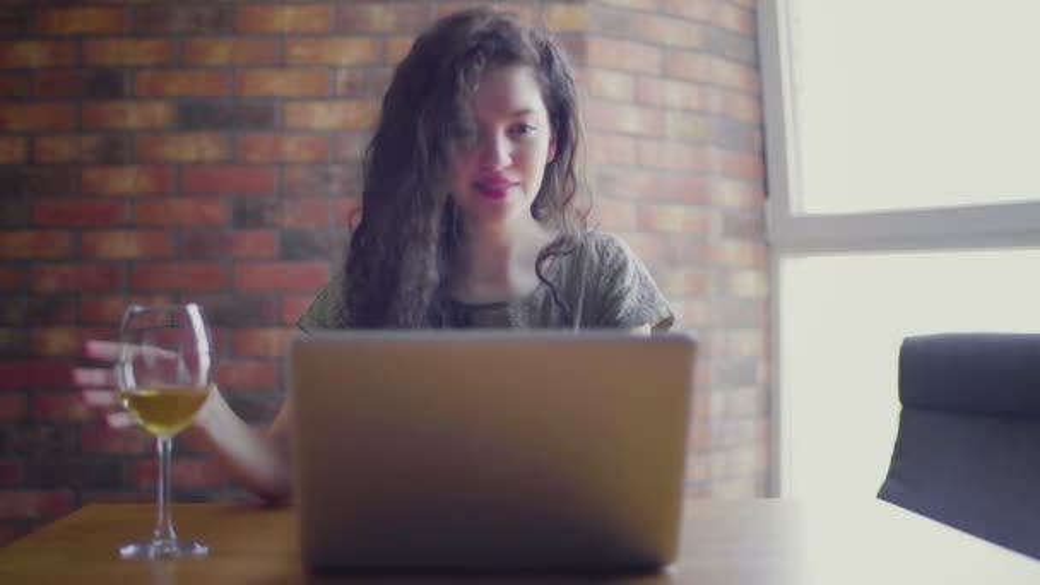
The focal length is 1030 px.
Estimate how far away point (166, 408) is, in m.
0.88
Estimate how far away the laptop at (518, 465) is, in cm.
68.3
